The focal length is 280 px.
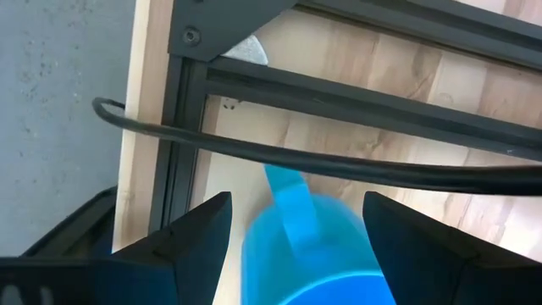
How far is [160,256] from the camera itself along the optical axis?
57 mm

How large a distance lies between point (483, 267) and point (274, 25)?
14.5cm

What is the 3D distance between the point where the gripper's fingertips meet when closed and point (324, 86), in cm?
7.0

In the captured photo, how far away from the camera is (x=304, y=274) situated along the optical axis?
0.10 meters

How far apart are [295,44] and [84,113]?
1.12 m

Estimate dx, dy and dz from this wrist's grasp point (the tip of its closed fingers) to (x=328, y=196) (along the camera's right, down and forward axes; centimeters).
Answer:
(2.5, 0.9, 7.4)

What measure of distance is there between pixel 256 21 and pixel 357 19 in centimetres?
5.8

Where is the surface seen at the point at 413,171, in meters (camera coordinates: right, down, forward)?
(0.036, 0.004, 0.071)

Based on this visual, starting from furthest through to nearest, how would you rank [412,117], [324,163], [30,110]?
[30,110], [412,117], [324,163]

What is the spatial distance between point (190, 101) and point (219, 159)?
4.4 cm

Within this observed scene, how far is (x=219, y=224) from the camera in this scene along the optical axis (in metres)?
0.09

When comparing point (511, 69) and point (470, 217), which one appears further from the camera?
point (470, 217)

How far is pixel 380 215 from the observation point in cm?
9.1

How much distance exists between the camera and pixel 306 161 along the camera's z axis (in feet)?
0.28

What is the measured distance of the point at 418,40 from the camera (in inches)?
6.28

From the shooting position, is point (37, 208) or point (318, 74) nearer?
point (318, 74)

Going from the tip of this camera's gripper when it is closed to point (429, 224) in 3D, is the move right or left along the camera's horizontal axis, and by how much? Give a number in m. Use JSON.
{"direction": "right", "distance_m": 0.032}

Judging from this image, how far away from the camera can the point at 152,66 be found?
0.15 metres

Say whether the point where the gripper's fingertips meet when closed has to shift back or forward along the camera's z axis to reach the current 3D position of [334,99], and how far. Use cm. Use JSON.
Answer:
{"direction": "forward", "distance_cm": 4.2}

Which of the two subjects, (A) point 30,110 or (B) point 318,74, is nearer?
(B) point 318,74

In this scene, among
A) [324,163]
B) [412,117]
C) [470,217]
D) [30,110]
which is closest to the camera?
[324,163]

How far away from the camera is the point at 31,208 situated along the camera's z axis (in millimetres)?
1082

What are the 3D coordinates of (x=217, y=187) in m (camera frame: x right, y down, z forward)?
(-0.038, 0.020, 0.175)

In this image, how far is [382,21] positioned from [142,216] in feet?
0.61

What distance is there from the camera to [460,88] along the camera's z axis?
0.573 feet

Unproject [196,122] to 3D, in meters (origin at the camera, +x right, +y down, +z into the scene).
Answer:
(-0.042, -0.018, 0.144)
